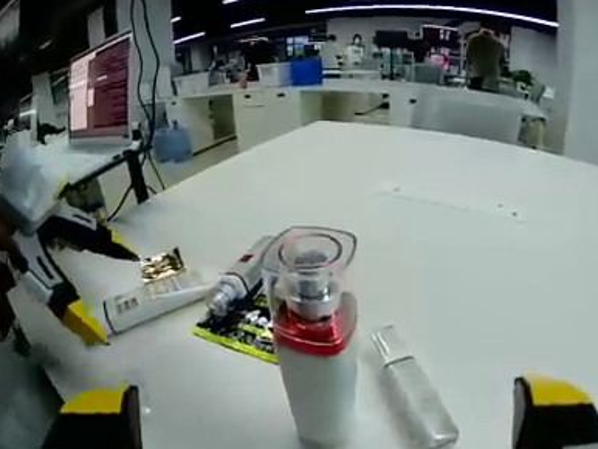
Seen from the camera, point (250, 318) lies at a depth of 32.5 centimeters.
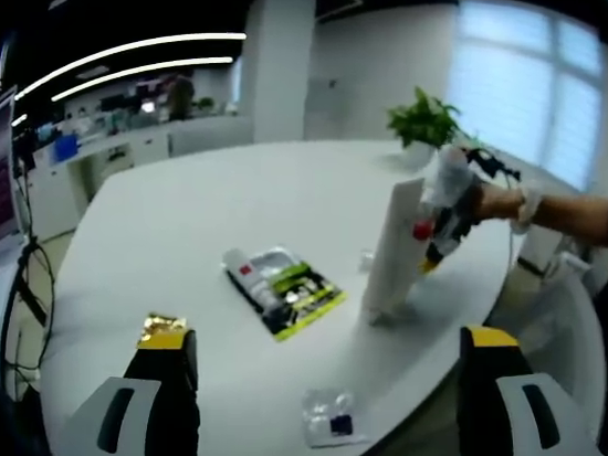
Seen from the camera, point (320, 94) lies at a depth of 306.2 centimeters.
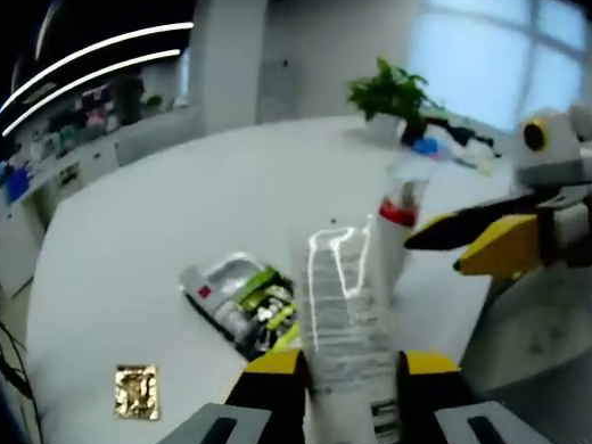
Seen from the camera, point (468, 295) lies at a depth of 26.6 centimeters.
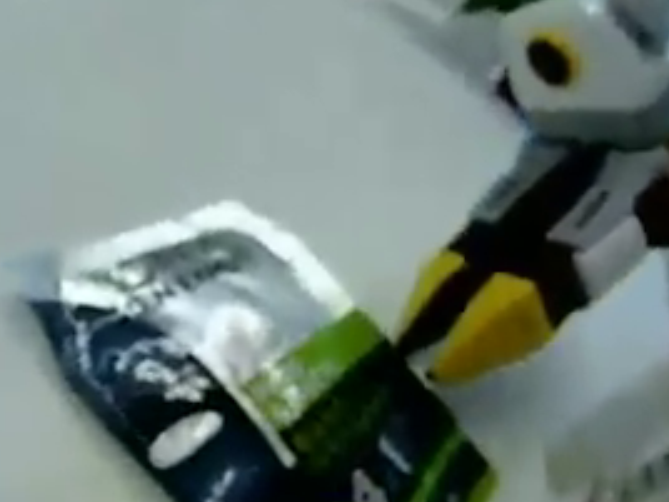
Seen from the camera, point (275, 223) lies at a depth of 22.2 centimeters.
